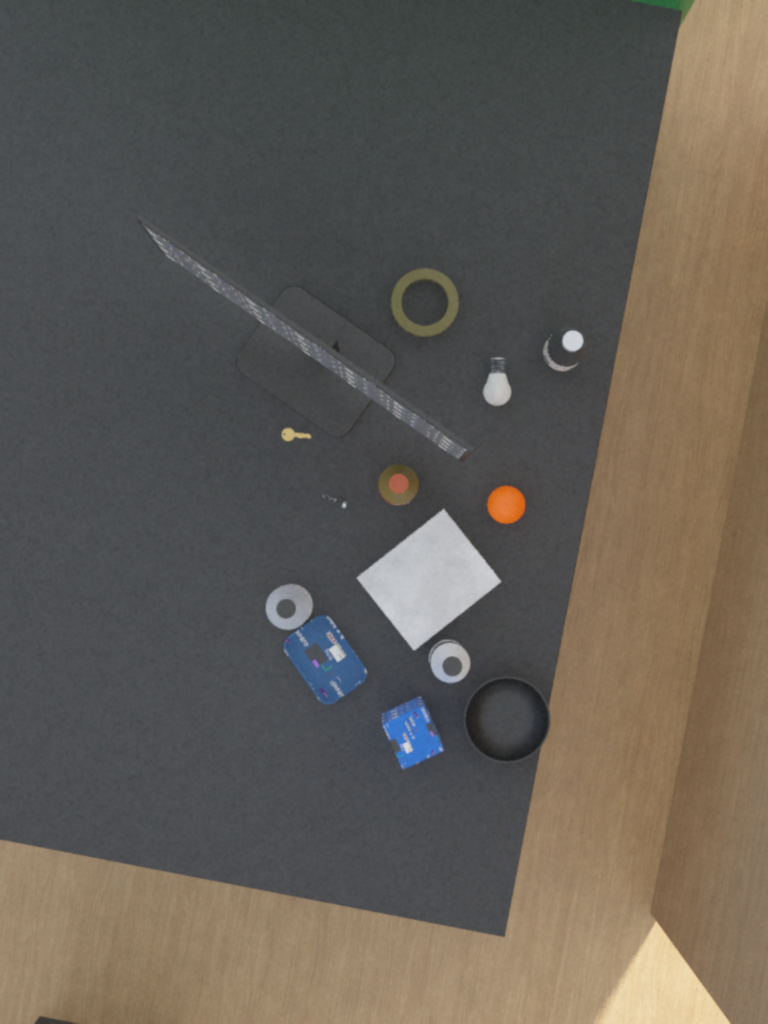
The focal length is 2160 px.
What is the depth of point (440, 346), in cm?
347.6
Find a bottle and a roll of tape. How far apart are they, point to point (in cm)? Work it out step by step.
Bottle: pixel (564, 349), depth ≈ 327.4 cm
Roll of tape: pixel (438, 280), depth ≈ 345.4 cm
Offset across the image ≈ 22.4 cm
Depth offset = 345.4 − 327.4 = 18.0 cm
Distance = √(offset across the image² + depth offset²) = √(22.4² + 18.0²) = 28.7 cm
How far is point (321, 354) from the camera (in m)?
3.130
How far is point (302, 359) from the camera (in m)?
3.466
